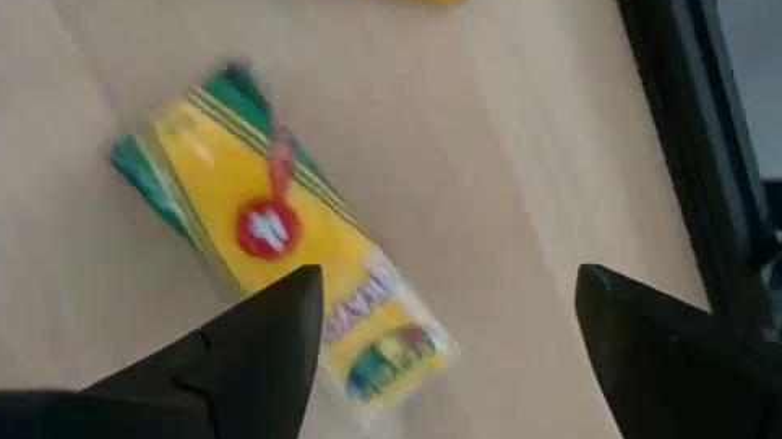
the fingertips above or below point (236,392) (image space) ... above
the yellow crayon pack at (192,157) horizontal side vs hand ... left
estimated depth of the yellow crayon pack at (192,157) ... 0.12 meters
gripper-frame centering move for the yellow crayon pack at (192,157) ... 0.06 meters to the left, 0.02 meters up
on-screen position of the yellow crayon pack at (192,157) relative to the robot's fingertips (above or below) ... above
